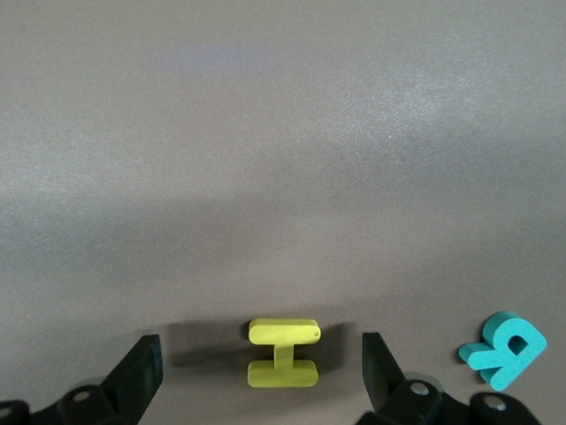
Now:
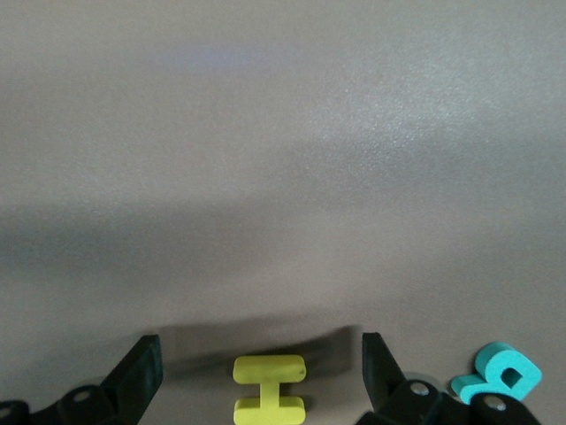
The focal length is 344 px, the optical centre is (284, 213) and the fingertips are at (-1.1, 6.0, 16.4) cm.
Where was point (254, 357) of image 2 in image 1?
[268, 319]
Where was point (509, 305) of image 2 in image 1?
[517, 276]
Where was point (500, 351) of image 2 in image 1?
[507, 320]
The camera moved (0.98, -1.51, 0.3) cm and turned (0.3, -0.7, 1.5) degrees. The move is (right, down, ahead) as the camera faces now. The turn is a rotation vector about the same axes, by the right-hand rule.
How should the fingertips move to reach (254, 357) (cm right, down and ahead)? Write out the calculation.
Match in image 1: (268, 319)
Lens distortion: small
With the camera's turn undone = (268, 319) rotated by (-0.3, 0.7, -1.5) degrees = (275, 321)
Disparity in y = 321 - 357 = -36 px
Pixels from centre = 321 - 213 = 108 px
Depth = (focal length * move down - pixels from centre * move ahead) / disparity = (344 * (-1.51) - 108 * 0.3) / (-36) = (-519.44 - 32.4) / (-36) = -551.84 / (-36) = 15.3 cm
Right of the camera = (x - centre x) * depth / focal length = (254 - 284) * 15.3 / 344 = -1.3 cm
Down from the camera = (y - centre y) * depth / focal length = (357 - 213) * 15.3 / 344 = 6.4 cm
Offset = (right, down, depth) - fingertips = (-1.3, 6.4, 15.3) - (-1.1, 6.0, 16.4) = (-0.2, 0.4, -1.1) cm
Between the fingers? yes
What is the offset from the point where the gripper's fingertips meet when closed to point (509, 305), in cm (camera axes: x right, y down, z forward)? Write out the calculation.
Match in image 1: (517, 276)
Lens distortion: small
With the camera's turn undone = (517, 276) rotated by (-0.3, 0.7, -1.5) degrees = (525, 272)
Disparity in y = 272 - 305 = -33 px
Pixels from centre = 272 - 213 = 59 px
Depth = (focal length * move down - pixels from centre * move ahead) / disparity = (344 * (-1.51) - 59 * 0.3) / (-33) = (-519.44 - 17.7) / (-33) = -537.14 / (-33) = 16.3 cm
Right of the camera = (x - centre x) * depth / focal length = (509 - 284) * 16.3 / 344 = 10.7 cm
Down from the camera = (y - centre y) * depth / focal length = (305 - 213) * 16.3 / 344 = 4.4 cm
Offset = (right, down, depth) - fingertips = (10.7, 4.4, 16.3) - (-1.1, 6.0, 16.4) = (11.8, -1.6, -0.1) cm
Between the fingers? no
